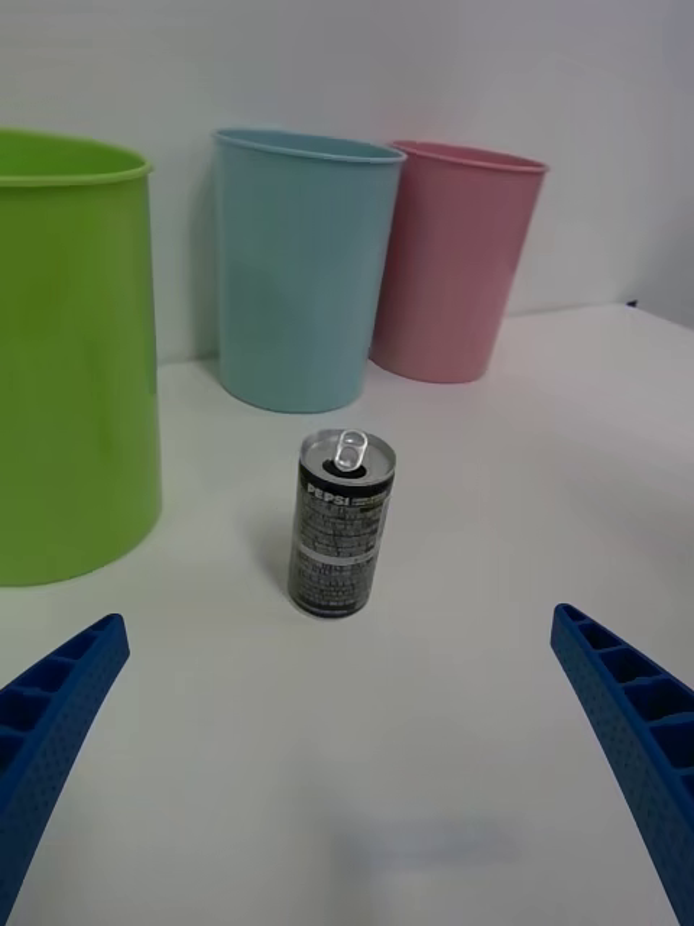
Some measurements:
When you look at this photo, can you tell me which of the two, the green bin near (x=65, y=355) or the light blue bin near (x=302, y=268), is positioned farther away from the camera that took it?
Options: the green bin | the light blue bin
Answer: the light blue bin
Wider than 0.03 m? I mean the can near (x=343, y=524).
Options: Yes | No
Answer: Yes
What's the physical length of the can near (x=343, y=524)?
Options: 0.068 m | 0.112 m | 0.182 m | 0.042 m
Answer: 0.112 m
